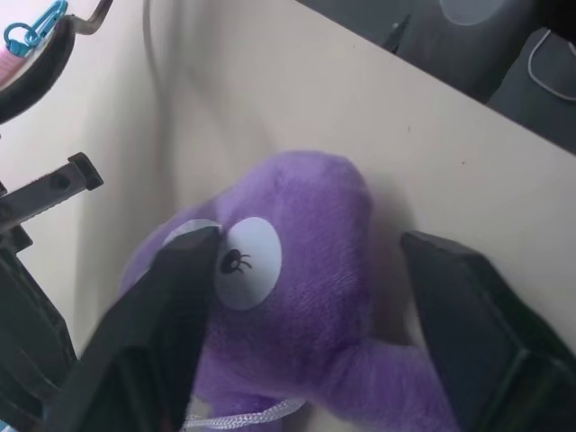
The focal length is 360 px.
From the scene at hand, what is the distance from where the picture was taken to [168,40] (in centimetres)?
30.0

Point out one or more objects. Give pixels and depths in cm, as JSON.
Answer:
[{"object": "purple plush toy", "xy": [297, 271], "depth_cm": 9.4}]

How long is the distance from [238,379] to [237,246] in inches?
1.43

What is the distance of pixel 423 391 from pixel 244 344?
0.05 m

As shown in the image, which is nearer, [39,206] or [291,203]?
[291,203]

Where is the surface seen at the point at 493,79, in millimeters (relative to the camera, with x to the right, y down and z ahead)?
(181, -121, 305)

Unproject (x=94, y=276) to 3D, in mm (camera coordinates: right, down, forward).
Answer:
(-143, 44, 259)

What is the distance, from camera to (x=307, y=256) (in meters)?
0.10

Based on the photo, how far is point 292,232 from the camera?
0.10 metres

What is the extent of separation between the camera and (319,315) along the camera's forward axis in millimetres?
92

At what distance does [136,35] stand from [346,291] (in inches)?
13.57

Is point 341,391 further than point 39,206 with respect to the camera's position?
No

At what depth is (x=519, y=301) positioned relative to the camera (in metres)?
0.07

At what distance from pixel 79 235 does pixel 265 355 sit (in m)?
0.26

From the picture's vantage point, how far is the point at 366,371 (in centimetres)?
8.7

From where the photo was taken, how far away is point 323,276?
92mm

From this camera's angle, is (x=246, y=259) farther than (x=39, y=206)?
No

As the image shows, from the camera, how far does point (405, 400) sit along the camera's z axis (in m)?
0.08
